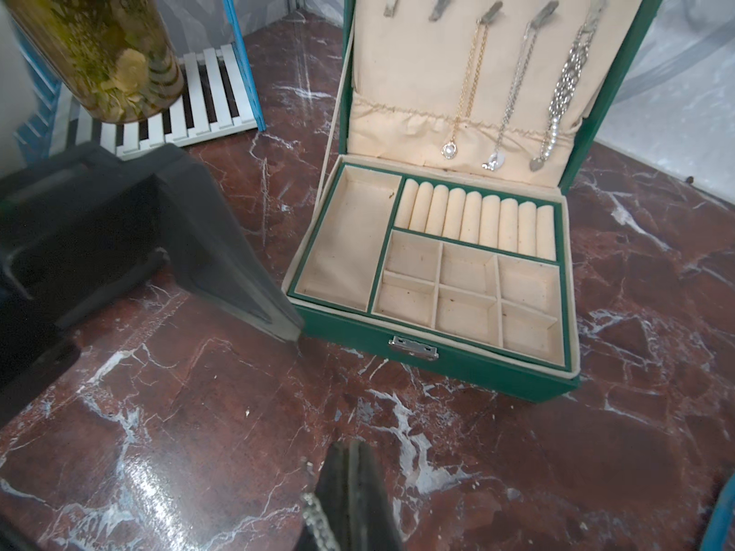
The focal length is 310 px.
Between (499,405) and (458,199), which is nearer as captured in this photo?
(499,405)

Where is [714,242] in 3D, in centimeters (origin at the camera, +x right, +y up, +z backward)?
(37.8, 3.4, -36.5)

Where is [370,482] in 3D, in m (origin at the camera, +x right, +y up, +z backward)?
(0.000, -0.046, -0.074)

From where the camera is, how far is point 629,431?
0.876 ft

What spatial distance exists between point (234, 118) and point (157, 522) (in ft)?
1.435

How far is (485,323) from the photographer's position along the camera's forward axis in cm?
26.2

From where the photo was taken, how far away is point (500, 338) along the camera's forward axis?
242 mm

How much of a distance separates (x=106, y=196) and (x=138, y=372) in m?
0.235

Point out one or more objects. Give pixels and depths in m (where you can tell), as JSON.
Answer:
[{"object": "box", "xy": [466, 363], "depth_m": 0.245}, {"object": "silver jewelry chain", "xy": [314, 517]}]

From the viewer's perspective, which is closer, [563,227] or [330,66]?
[563,227]

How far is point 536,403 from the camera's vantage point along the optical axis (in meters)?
0.274

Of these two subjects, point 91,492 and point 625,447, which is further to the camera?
point 625,447

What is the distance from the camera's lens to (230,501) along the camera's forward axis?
0.229 metres

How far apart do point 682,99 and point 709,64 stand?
0.035 m

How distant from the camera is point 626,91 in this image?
1.406 ft

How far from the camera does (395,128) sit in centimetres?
32.4

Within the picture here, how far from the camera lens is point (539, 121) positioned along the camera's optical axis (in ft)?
0.982

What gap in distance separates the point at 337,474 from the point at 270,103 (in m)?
0.519
